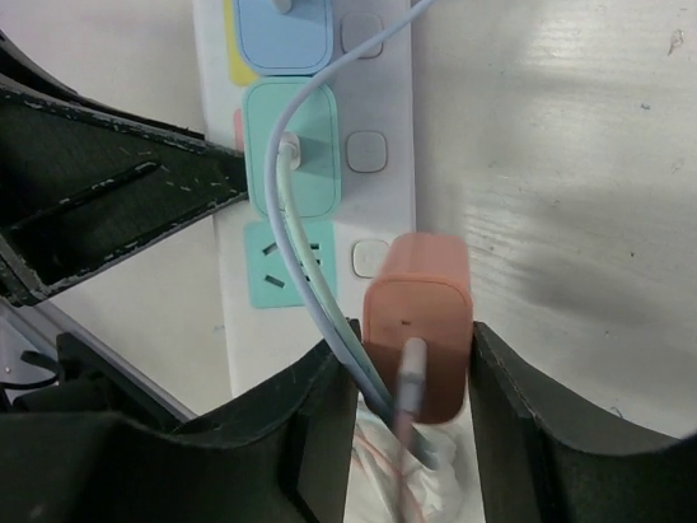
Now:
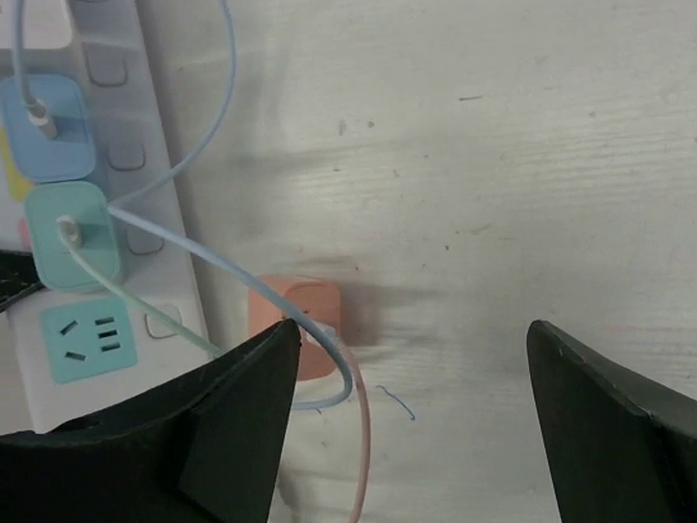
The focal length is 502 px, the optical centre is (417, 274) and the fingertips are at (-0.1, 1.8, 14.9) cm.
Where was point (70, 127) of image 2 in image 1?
out of view
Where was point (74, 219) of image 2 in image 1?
[297, 131]
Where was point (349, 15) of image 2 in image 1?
out of view
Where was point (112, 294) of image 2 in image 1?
[322, 219]
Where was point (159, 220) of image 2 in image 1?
[386, 131]
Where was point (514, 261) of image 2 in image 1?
out of view
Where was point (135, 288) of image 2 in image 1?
[348, 213]
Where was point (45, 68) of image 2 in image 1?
out of view
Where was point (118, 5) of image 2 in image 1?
out of view
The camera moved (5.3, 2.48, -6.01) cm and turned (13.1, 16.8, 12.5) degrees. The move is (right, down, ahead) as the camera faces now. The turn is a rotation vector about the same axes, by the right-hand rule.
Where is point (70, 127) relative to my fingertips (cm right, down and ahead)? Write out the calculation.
Same point in image 1: out of view, so can't triangulate
Depth by eye ≈ 19.3 cm
Right of the camera ≈ -13.5 cm
Down from the camera ≈ -5.7 cm
From the fingertips = (right, down, depth) - fingertips = (-13.5, -5.7, 19.3) - (-0.1, 1.8, 14.9) = (-13.4, -7.5, 4.4) cm
Between the fingers? no
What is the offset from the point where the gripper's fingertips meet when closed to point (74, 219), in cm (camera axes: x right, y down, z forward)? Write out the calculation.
Same point in image 1: (297, 131)
Lens distortion: small
Without the rotation = (297, 131) rotated by (-13.1, -16.8, -12.5) degrees = (113, 288)
Parallax in y = 288 - 219 = 69 px
Pixels from centre = 288 - 274 = 14 px
Depth = (focal length * move down - pixels from centre * move ahead) / parallax = (502 * 2.48 - 14 * (-6.01)) / 69 = (1244.96 - (-84.14)) / 69 = 1329.1 / 69 = 19.3 cm
Right of the camera ≈ -13.3 cm
Down from the camera ≈ -2.1 cm
From the fingertips = (right, down, depth) - fingertips = (-13.3, -2.1, 19.3) - (-0.1, 1.8, 14.9) = (-13.2, -3.9, 4.4) cm
Between the fingers? no
